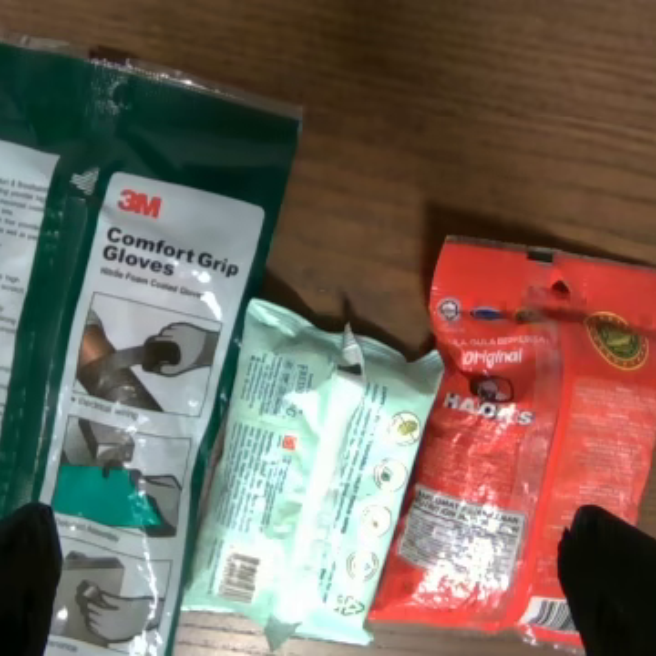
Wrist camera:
> To start with the rightmost of the two items in the image, which should the arm pick up, the red snack packet @ (554, 321) or the barcode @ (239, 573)?
The red snack packet.
> Suppose the red snack packet @ (554, 321) got nudged directly toward the mint wipes pack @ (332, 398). Would it move to the right or left in the image?
Left.
> Scanning this photo from top to bottom, which of the barcode or the red snack packet @ (554, 321) do you reach last?
The barcode.
